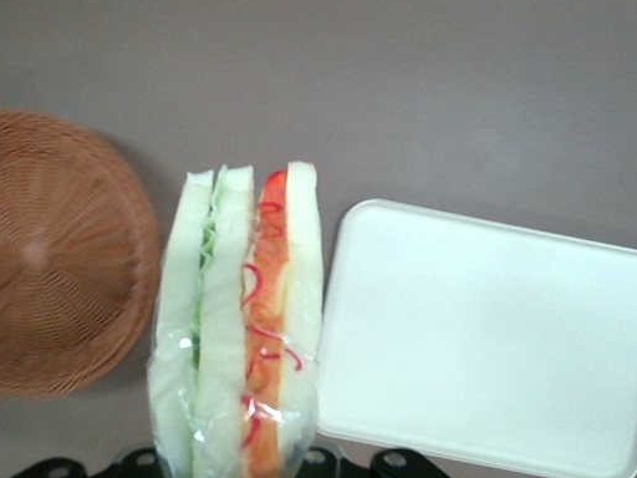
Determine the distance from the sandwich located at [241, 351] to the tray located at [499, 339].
Approx. 48.1 cm.
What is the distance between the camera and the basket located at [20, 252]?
Approx. 50.7 cm.
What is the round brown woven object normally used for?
It is normally used for holding or serving items such as bread or fruit.
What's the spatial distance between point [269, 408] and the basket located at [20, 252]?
Approx. 51.2 cm.
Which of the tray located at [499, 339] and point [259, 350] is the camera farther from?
The tray located at [499, 339].
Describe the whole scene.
A sandwich in clear plastic wrap is in the middle of a plain grey surface, with a round brown woven basket to its left and a white rectangular tray to its right. Black parts of what looks like a gripper show along the bottom edge.
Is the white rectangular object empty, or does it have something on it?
It is empty.
